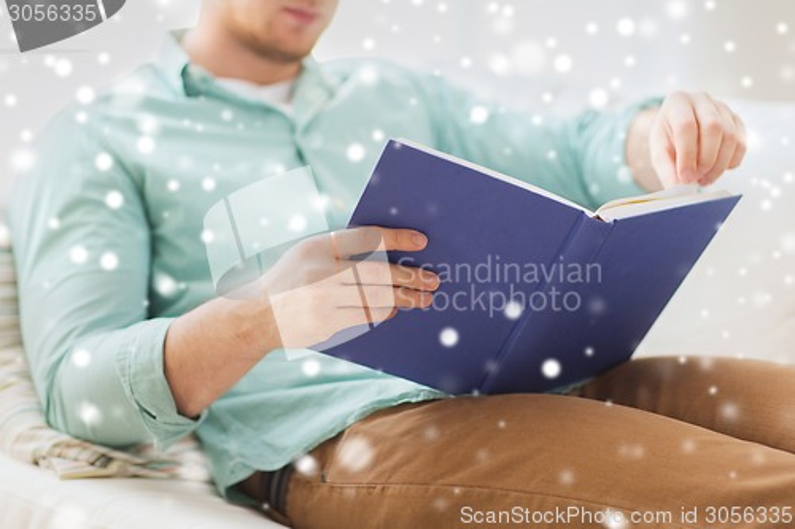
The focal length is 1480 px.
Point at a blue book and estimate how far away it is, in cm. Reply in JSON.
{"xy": [522, 274], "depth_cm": 103.6}
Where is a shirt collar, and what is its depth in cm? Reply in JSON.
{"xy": [205, 83], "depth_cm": 136.1}
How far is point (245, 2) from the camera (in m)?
1.389
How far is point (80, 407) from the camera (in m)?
1.179
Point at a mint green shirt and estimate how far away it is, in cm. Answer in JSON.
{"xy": [158, 258], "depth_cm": 129.5}
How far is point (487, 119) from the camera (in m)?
1.491
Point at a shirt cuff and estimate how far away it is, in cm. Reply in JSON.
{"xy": [153, 385], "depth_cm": 113.0}
